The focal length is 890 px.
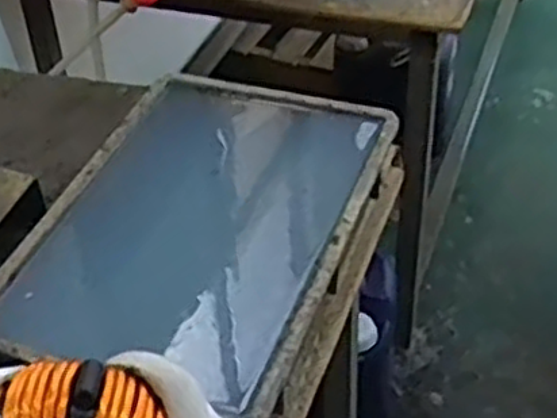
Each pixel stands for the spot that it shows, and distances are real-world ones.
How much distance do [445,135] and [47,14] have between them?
945 mm

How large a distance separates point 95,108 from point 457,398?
967 mm

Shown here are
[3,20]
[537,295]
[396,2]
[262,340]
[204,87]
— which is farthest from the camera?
[537,295]

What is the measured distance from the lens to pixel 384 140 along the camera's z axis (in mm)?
955

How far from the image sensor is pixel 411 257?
1.699 m

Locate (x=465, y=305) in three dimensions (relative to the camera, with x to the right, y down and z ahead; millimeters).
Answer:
(374, 192, 1833)

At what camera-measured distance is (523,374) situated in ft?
5.691

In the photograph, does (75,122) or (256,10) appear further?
(256,10)

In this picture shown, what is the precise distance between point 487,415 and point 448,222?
1.642ft

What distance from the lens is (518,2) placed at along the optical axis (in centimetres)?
267.3

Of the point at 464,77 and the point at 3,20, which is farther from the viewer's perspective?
the point at 464,77

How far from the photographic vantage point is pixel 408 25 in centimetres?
128.8

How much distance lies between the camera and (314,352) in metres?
0.835

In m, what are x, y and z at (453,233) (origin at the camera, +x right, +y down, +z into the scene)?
(0.387, 0.053, 2.019)

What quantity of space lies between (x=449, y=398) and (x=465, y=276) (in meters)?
0.266

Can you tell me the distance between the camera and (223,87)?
102.8 centimetres

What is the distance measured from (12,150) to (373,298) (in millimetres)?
643

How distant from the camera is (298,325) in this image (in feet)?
2.479

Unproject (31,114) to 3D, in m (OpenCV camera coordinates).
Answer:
(-0.325, -0.125, 1.144)

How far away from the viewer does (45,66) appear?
5.453 feet

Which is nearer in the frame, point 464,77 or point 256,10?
point 256,10

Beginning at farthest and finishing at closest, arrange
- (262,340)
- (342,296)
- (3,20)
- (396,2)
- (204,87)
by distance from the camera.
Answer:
(3,20), (396,2), (204,87), (342,296), (262,340)

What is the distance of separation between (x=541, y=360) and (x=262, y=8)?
84.5 cm
